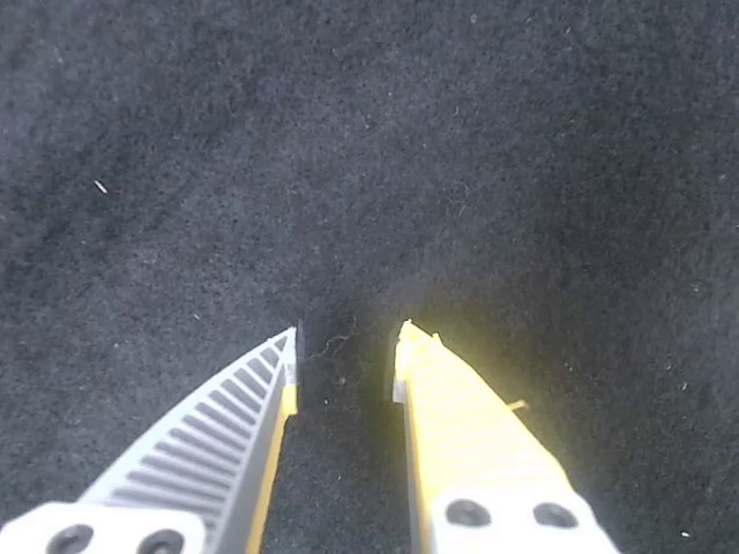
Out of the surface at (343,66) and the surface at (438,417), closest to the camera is the surface at (438,417).
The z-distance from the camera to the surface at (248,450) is 4in.
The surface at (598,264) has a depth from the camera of 6in.
